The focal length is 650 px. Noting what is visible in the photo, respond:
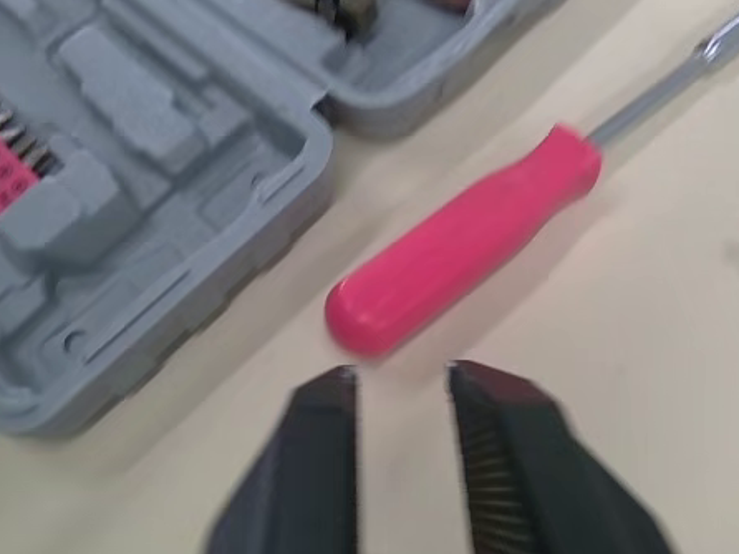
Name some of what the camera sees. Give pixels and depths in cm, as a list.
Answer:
- pink screwdriver (461, 247): 16.2 cm

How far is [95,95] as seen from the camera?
19.8 centimetres

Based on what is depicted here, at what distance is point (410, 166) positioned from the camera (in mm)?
198

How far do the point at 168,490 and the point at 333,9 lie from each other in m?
0.147

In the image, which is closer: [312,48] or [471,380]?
[471,380]

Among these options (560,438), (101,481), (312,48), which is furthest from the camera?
(312,48)

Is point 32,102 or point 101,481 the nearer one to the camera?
point 101,481

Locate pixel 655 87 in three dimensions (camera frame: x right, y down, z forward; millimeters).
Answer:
(84, -55, 196)

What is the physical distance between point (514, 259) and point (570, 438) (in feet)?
0.377

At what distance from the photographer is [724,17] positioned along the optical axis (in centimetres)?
21.5

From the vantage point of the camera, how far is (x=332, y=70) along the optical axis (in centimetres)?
20.0

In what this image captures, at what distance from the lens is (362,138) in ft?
0.672

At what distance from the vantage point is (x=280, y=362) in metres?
0.171

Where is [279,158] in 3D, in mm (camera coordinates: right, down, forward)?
(-27, -35, 194)

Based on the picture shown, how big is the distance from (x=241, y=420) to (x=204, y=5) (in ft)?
0.445

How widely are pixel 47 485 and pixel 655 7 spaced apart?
0.232 m

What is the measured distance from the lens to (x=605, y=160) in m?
0.194

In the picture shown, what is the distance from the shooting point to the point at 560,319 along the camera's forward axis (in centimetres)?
17.4
